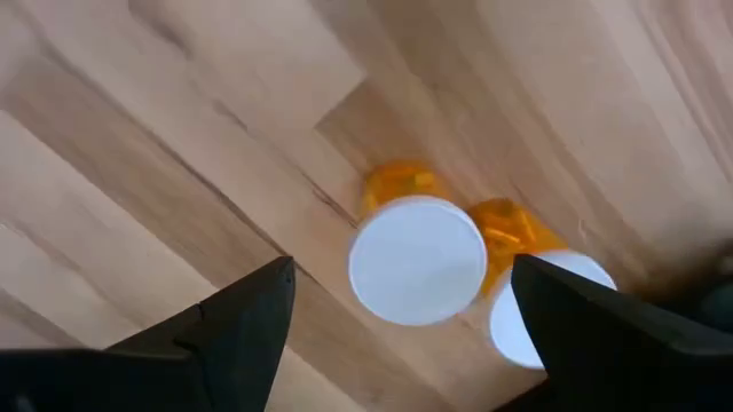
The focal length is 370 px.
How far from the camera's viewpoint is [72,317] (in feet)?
0.672

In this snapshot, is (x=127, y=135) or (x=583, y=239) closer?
(x=127, y=135)

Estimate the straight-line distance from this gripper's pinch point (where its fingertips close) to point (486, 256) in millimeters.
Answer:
27

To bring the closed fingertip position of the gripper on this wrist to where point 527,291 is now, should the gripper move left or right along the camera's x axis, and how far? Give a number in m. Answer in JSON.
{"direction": "right", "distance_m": 0.029}

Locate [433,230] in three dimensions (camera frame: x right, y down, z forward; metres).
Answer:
(0.018, 0.008, 0.116)

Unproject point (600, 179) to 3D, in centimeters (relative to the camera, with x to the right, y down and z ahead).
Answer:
(10.8, -1.3, 17.8)

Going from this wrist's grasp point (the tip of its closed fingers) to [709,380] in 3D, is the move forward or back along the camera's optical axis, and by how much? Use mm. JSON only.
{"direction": "back", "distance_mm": 58}

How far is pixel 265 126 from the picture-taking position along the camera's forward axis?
168mm

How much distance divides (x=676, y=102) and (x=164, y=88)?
0.741 feet

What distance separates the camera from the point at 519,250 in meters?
0.173

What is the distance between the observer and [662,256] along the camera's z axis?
195 millimetres

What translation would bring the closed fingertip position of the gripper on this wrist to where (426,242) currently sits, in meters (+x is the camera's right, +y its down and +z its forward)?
(0.006, -0.007, 0.008)

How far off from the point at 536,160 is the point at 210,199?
0.157 m

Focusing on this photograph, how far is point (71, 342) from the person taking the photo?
0.691 ft

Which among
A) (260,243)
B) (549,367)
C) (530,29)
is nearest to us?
(549,367)

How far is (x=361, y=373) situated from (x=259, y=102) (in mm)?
162

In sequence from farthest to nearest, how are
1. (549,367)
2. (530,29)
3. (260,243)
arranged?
(260,243)
(530,29)
(549,367)

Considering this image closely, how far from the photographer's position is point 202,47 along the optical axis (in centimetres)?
15.5

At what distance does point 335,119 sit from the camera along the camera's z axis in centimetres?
16.7

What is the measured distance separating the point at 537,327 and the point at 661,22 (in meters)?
0.144

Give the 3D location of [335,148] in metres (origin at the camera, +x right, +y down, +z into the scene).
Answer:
(-0.018, -0.027, 0.172)

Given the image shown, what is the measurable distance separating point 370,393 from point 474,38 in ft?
0.668

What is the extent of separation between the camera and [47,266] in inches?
7.59

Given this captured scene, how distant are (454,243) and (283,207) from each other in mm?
96

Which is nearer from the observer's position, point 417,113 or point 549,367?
point 549,367

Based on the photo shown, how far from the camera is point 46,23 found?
0.496 ft

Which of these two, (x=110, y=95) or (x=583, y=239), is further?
(x=583, y=239)
